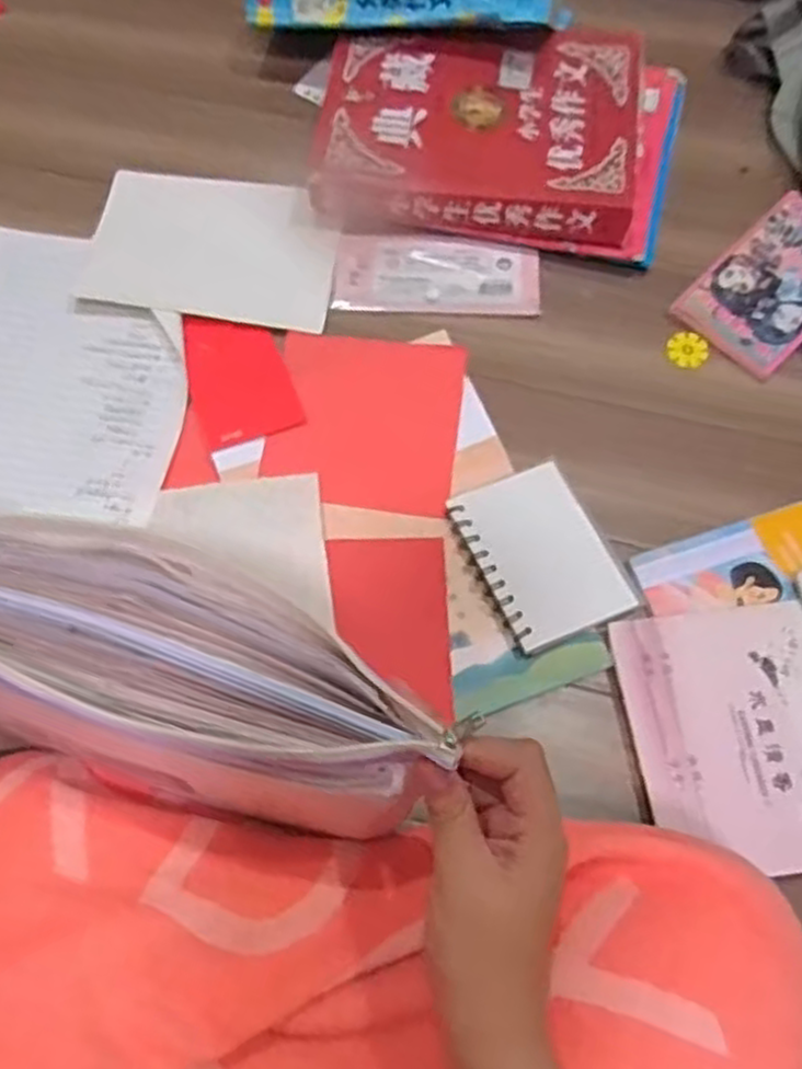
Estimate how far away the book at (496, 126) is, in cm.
69.7
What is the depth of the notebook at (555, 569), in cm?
57.9
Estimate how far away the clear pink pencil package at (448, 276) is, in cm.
67.8
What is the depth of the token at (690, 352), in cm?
64.9
